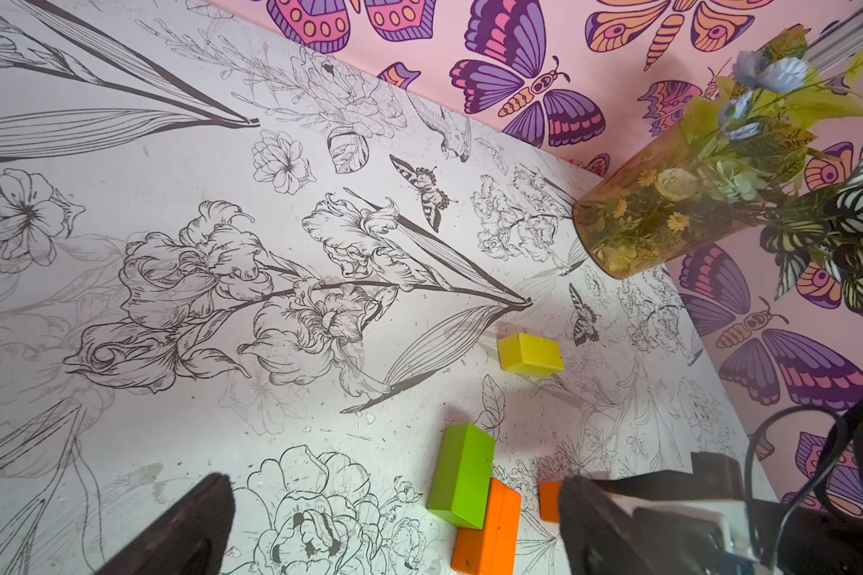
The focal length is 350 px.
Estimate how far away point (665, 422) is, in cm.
47.5
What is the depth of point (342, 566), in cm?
21.5
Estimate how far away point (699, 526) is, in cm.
19.0
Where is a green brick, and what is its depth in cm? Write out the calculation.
Position in the image: (458, 496)
Edge pixels: (435, 471), (490, 479)
Size in the image = sqrt((490 - 435)**2 + (479 - 471)**2) = 56 px
True size ~ 4.0 cm
Depth = focal length * true size / size in the image = 350 * 4.0 / 56 = 25.0 cm
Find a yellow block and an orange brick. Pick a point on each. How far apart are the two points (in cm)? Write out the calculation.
Yellow block: at (527, 353), depth ~ 33.6 cm
Orange brick: at (485, 548), depth ~ 23.6 cm
Difference across the image ~ 12.6 cm
Depth difference = 33.6 - 23.6 = 10.0 cm
Distance = sqrt(difference across the image**2 + depth difference**2) = sqrt(12.6**2 + 10.0**2) = 16.1 cm
